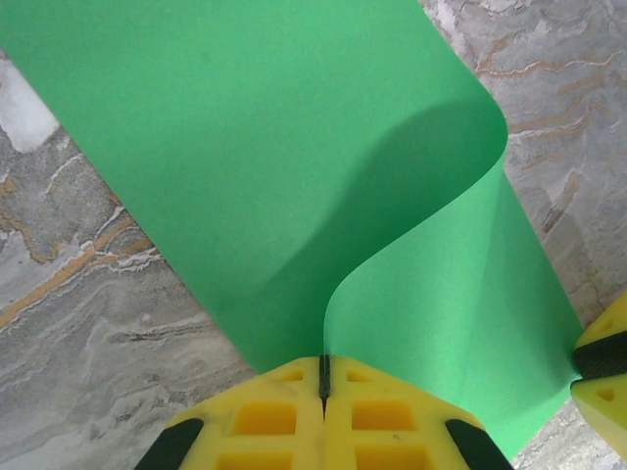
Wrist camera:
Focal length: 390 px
Q: How long would a straight line from the surface at (582, 368) to the surface at (409, 86) be (mm)? Tell me briefly.
A: Close to 112mm.
Q: In terms of depth, which comes first from the camera: the surface at (582, 368) or the surface at (322, 214)? Answer in a sentence.
A: The surface at (322, 214) is closest.
Q: Which would the camera see as farther away: the surface at (591, 364) or the surface at (329, 238)? Answer in a sentence.
A: The surface at (591, 364) is farther.
